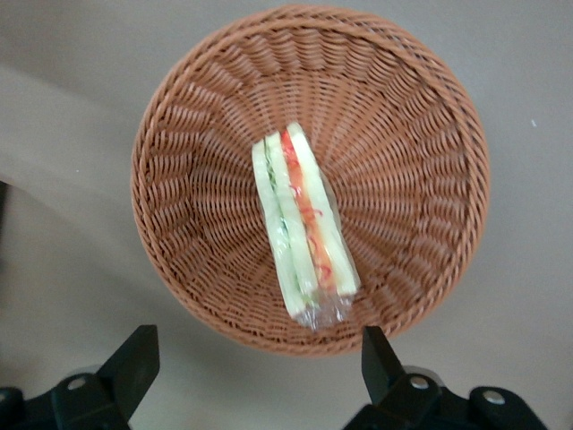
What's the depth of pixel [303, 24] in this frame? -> 0.246 metres
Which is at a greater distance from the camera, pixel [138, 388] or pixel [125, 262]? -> Pixel [125, 262]
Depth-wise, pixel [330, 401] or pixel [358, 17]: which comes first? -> Pixel [358, 17]
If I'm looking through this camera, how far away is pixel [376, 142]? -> 0.300 metres
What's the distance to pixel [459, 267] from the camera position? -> 0.289 metres
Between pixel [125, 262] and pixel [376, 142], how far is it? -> 0.286 metres
